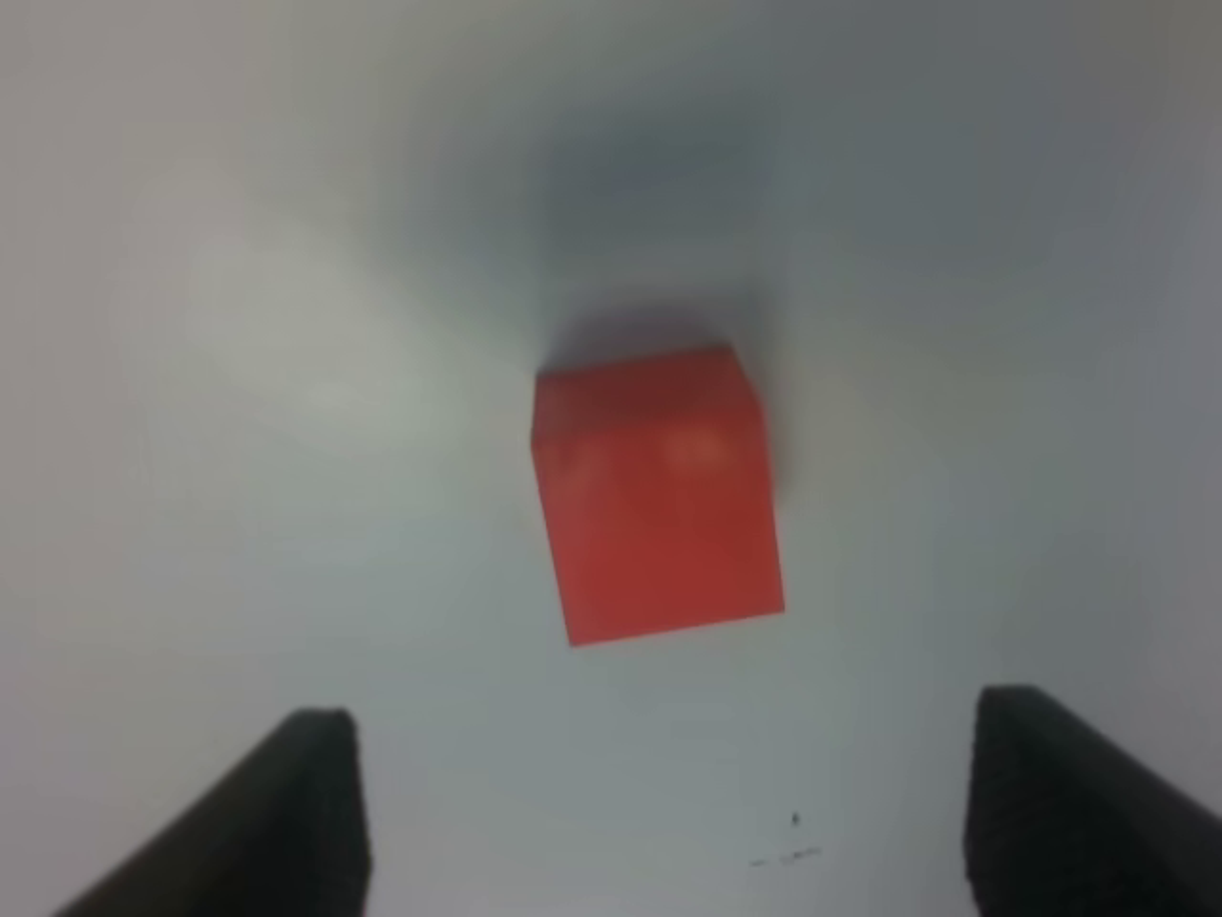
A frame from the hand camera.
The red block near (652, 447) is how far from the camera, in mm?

roughly 192 millimetres

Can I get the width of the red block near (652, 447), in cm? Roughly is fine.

roughly 4 centimetres

